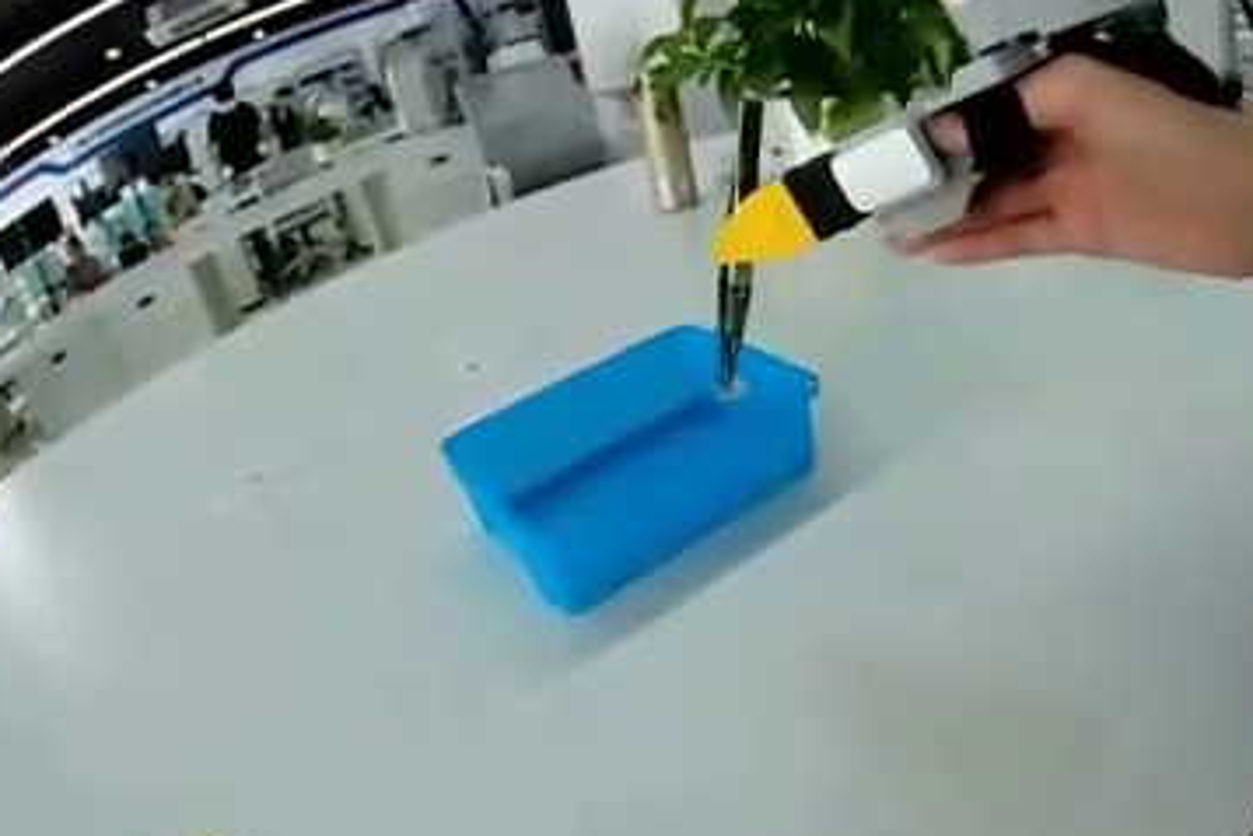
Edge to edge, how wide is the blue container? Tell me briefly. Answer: It measures about 17.7 cm.
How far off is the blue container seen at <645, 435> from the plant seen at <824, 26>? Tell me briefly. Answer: Roughly 42.8 cm.
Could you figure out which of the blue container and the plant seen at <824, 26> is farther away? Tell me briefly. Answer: the plant
